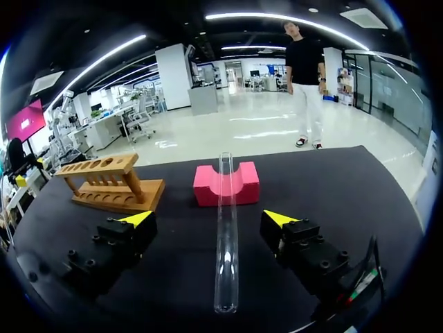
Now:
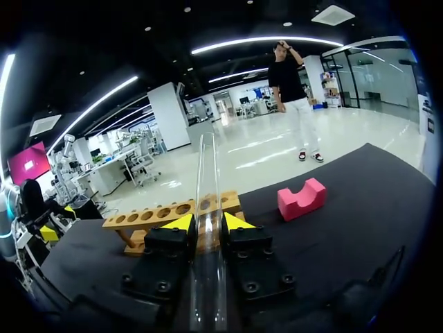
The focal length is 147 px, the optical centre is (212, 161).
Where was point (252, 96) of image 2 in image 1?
[264, 71]
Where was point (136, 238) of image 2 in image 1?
[83, 189]
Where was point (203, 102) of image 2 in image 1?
[213, 67]
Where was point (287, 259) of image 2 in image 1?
[172, 251]
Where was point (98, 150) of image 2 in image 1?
[99, 104]
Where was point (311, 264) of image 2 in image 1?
[192, 273]
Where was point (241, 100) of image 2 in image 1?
[251, 72]
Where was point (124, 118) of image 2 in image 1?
[128, 74]
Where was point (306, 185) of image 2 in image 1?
[239, 170]
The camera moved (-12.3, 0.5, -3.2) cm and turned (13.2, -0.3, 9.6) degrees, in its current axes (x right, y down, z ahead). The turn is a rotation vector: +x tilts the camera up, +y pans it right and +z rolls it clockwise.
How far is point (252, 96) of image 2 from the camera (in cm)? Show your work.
In image 1: (264, 71)
Lens distortion: too large to triangulate
Estimated depth ≈ 554.4 cm
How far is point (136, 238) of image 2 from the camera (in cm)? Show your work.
In image 1: (83, 189)
Lens distortion: too large to triangulate
Estimated depth ≈ 24.3 cm
